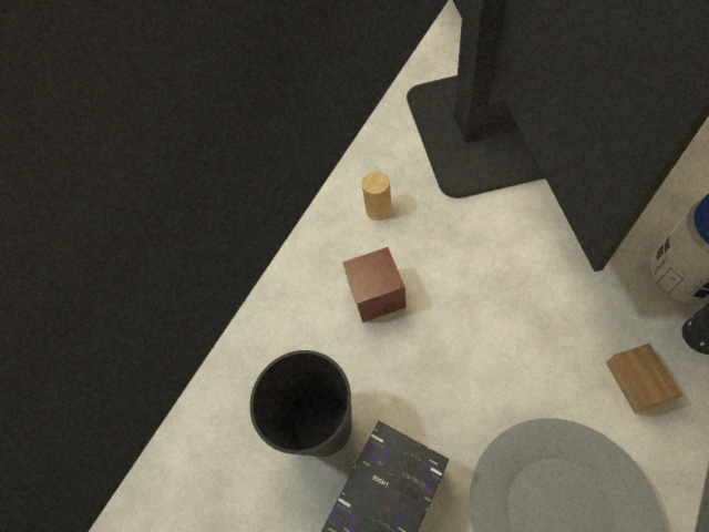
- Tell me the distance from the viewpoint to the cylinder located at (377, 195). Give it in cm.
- The camera's distance to the cylinder located at (377, 195) comes out to 59.5 cm.
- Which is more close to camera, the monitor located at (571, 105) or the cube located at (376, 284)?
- Weighing the monitor located at (571, 105) against the cube located at (376, 284) for camera distance, the nearer is the monitor.
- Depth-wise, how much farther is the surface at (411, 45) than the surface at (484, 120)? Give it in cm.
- From the viewpoint, the surface at (411, 45) is farther than the surface at (484, 120) by approximately 67.4 cm.
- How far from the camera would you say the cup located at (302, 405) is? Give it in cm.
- The cup located at (302, 405) lies at roughly 52.6 cm from the camera.
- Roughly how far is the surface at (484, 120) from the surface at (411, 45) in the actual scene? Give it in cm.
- From the surface at (484, 120) to the surface at (411, 45) it is 78.6 cm.
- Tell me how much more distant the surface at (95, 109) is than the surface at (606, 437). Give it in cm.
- The depth gap between the surface at (606, 437) and the farther surface at (95, 109) is 8.8 cm.
